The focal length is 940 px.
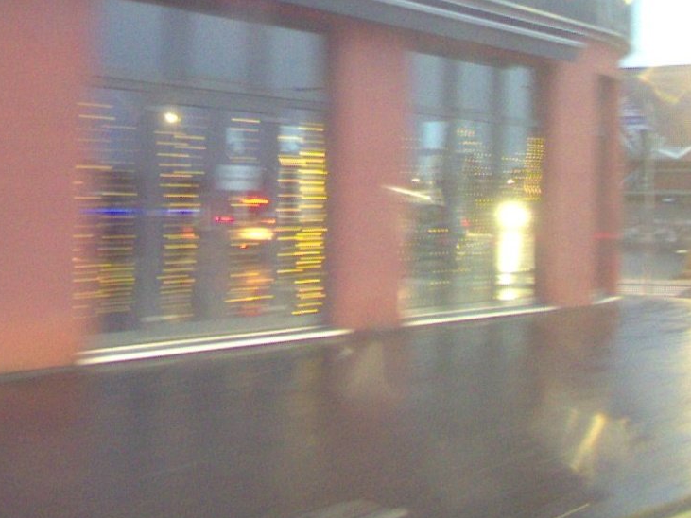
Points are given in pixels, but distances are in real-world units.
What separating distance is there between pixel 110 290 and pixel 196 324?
0.78 metres

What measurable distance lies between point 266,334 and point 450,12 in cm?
376

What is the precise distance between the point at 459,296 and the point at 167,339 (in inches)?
214

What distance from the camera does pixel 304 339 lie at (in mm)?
8503

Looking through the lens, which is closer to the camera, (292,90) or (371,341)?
(292,90)

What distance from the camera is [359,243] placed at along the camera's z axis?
368 inches

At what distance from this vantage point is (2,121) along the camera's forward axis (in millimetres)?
6187

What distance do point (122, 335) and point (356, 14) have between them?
3.86 m

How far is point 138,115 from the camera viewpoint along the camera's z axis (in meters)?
7.38

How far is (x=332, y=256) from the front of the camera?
9284mm

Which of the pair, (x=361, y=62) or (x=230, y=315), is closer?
(x=230, y=315)

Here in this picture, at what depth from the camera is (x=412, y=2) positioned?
941 centimetres

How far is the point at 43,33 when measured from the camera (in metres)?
6.41

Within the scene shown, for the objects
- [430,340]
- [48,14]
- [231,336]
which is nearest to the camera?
[48,14]

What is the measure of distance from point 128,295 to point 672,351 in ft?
15.6

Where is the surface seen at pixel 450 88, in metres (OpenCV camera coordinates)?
(1.11, -1.81, 10.81)

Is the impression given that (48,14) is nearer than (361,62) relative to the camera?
Yes

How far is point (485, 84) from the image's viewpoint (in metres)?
11.1

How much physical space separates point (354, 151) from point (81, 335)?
3.53 metres

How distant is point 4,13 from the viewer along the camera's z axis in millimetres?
6142

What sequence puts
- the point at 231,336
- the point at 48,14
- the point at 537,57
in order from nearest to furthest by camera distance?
the point at 48,14 < the point at 231,336 < the point at 537,57

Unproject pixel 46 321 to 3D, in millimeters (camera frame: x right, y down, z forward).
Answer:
(-2137, 455, 6563)

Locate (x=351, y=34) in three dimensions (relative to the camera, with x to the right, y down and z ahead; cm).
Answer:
(4, -206, 912)
